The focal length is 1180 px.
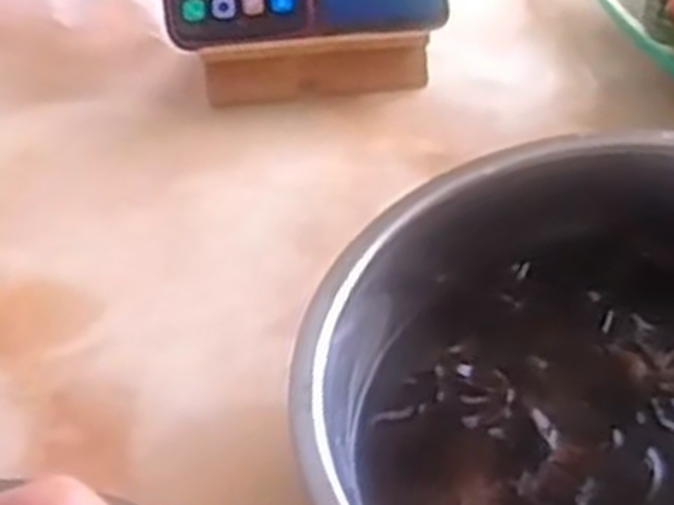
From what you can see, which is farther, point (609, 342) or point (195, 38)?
point (195, 38)

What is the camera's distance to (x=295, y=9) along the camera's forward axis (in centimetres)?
65.9

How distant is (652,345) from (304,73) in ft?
0.936

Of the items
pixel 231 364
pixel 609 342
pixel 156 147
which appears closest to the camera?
pixel 609 342

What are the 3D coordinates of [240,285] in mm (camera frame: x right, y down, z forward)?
(-45, 15, 568)

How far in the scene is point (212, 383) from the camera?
0.529 m

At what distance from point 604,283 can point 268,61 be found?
0.258 meters

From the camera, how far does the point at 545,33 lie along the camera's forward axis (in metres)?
0.741

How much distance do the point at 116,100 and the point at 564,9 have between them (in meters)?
0.284

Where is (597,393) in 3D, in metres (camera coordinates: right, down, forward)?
(0.101, 0.055, 0.450)

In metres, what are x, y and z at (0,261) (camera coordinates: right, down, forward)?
(-0.164, 0.004, 0.606)

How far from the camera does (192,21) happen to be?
2.171ft

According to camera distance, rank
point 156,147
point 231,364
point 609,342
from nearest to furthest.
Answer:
point 609,342
point 231,364
point 156,147

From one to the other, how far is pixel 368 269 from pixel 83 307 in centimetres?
17.8

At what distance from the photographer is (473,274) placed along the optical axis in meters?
0.502

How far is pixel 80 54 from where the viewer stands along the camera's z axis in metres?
0.756

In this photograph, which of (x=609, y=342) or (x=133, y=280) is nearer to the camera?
(x=609, y=342)

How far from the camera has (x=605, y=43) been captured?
740 mm

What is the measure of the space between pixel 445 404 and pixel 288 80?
0.275 m

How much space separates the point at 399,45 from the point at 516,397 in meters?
0.274

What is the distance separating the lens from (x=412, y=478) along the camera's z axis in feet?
1.421

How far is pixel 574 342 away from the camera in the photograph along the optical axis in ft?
1.549
